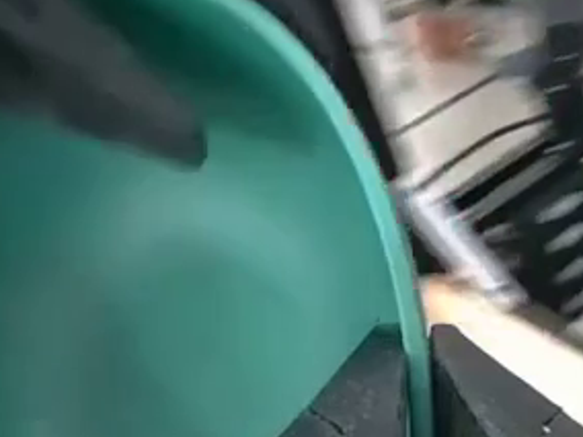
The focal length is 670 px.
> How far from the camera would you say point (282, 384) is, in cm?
approx. 14.8 cm
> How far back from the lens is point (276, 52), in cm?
approx. 12.3 cm
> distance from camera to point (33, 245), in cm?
approx. 17.6 cm
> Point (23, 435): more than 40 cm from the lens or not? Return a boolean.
false
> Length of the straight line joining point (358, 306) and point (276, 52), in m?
approx. 0.051 m
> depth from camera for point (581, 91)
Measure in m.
approx. 0.658 m
